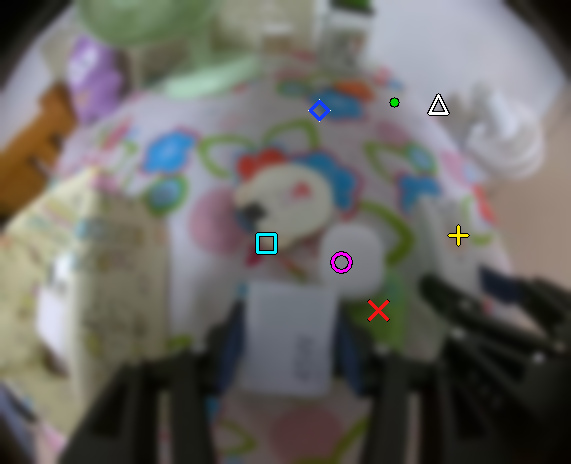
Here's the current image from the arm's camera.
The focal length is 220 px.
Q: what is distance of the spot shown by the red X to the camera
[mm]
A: Seen from the camera, the spot shown by the red X lies at a depth of 147 mm.
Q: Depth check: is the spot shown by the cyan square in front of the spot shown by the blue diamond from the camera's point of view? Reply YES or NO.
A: YES
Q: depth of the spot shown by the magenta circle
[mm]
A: The picture puts the spot shown by the magenta circle at a depth of 141 mm.
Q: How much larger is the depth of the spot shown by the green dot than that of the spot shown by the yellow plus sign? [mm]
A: The spot shown by the green dot is more remote from the camera than the spot shown by the yellow plus sign by 129 mm.
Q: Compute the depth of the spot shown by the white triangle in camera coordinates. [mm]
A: The distance from the camera to the spot shown by the white triangle is 447 mm.
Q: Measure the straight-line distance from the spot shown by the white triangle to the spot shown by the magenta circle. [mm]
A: The real-world distance between the spot shown by the white triangle and the spot shown by the magenta circle is approximately 703 mm.
